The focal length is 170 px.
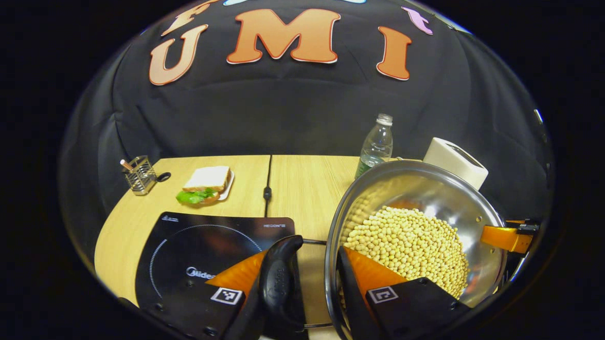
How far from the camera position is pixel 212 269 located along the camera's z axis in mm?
159

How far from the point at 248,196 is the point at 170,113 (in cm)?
54.4

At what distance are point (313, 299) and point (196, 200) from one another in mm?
318

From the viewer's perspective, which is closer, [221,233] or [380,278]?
[380,278]

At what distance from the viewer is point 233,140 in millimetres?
582

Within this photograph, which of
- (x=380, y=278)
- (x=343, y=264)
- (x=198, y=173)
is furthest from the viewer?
(x=198, y=173)

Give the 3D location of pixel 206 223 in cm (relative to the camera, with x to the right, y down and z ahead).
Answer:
(-16.3, 10.2, 23.1)

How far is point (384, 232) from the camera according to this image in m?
0.168

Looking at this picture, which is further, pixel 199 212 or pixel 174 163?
pixel 174 163

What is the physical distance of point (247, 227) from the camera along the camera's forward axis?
0.773ft

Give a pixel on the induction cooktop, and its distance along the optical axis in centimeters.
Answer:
(200, 247), 18.6 centimeters

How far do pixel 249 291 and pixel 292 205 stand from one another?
29.0 cm

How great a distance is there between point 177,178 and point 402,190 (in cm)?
59.4

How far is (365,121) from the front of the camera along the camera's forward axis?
540 mm

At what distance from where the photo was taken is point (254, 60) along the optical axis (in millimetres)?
403

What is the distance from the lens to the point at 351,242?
160mm

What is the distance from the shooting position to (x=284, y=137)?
58.9cm

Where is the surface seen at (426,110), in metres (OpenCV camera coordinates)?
(0.485, -0.271, 0.467)
